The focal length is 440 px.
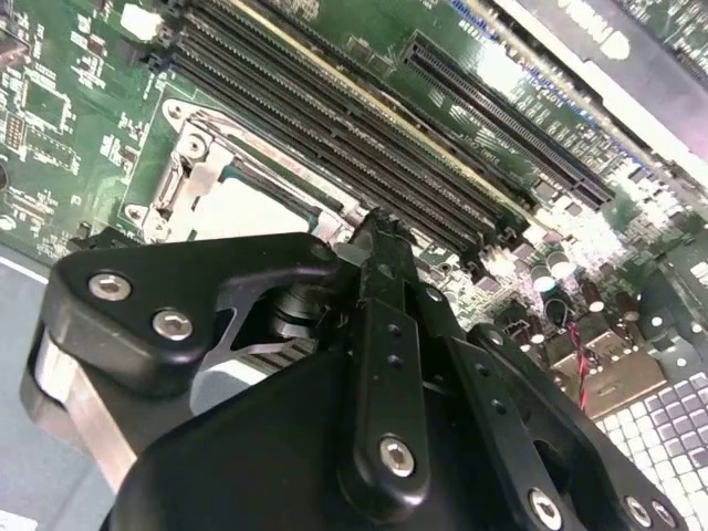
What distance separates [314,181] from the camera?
0.570 ft

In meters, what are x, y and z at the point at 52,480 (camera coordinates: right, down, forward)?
(-0.118, 0.086, 0.171)

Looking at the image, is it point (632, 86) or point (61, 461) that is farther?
point (61, 461)

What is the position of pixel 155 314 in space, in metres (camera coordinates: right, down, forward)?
(-0.031, 0.008, 0.070)

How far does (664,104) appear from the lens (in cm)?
7.8

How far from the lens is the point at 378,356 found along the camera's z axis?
0.08 metres

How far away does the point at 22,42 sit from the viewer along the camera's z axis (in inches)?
6.11

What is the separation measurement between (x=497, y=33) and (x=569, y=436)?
0.08 meters

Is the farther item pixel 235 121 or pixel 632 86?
pixel 235 121

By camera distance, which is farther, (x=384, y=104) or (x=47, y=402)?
(x=384, y=104)

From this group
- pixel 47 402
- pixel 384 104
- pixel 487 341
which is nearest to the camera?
pixel 47 402

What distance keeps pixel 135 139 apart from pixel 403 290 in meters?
0.13

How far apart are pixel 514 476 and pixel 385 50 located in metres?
0.13

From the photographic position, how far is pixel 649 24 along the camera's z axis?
12.8 cm

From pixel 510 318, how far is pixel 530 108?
9.4cm

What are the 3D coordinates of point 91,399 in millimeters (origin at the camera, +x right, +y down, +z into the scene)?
(-40, 21, 66)

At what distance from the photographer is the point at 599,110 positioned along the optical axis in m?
0.08

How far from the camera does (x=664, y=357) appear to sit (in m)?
0.17

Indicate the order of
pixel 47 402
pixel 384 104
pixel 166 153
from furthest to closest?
1. pixel 166 153
2. pixel 384 104
3. pixel 47 402

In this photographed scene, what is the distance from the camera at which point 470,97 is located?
0.466 ft

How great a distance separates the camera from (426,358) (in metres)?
0.10

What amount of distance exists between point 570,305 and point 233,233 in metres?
0.15

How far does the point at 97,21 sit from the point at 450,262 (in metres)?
0.16
